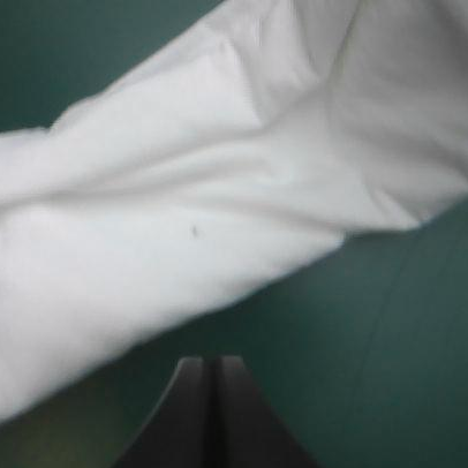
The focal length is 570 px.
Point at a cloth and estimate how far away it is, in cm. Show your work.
Location: (296, 126)
Opposite edges: (181, 35), (291, 271)
Span in pixels = √((291 - 181)² + (271 - 35)²) = 260 px
True span ≈ 12.5 cm
Depth = focal length · true span / span in pixels = 570 · 12.5 / 260 = 27.4 cm
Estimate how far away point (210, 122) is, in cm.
26.1
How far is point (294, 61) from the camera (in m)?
0.261
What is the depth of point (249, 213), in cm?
26.5
